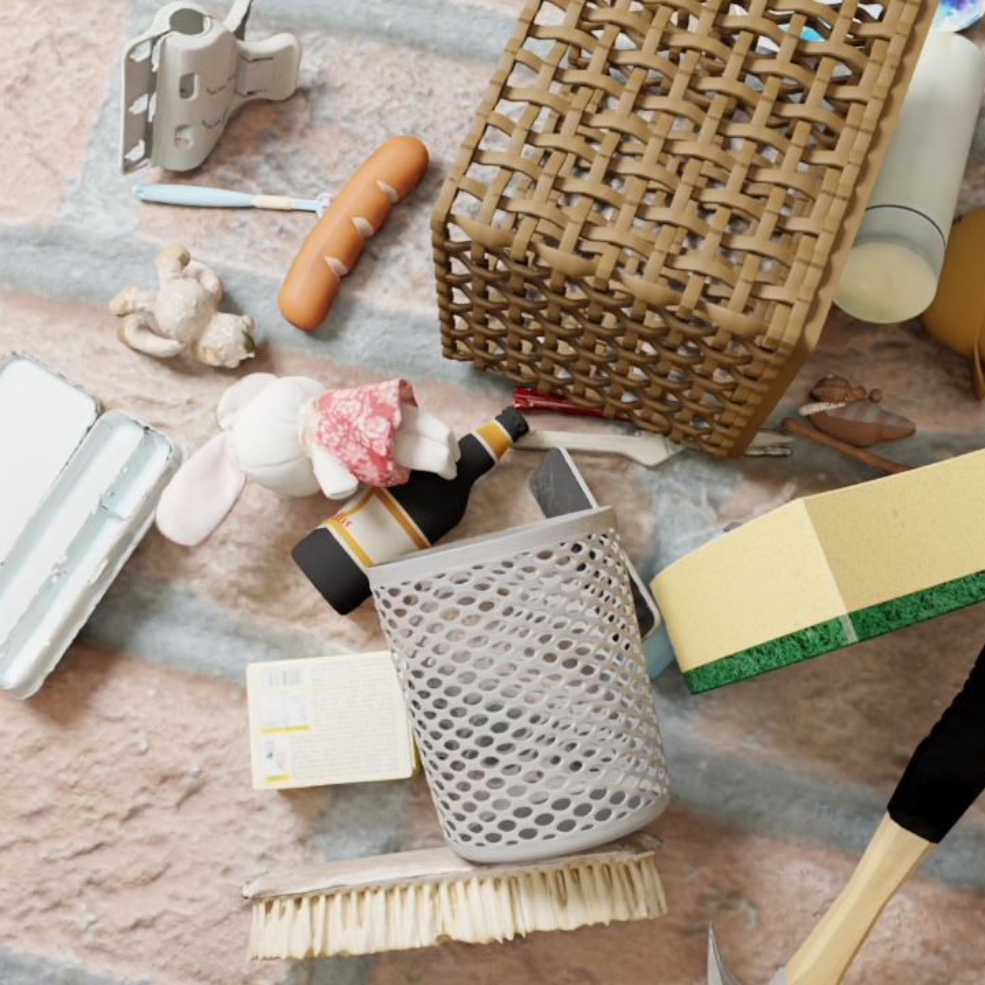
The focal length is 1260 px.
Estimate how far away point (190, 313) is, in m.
0.861
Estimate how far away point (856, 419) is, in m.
0.830
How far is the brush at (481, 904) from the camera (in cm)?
79.4
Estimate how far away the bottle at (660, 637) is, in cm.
83.8
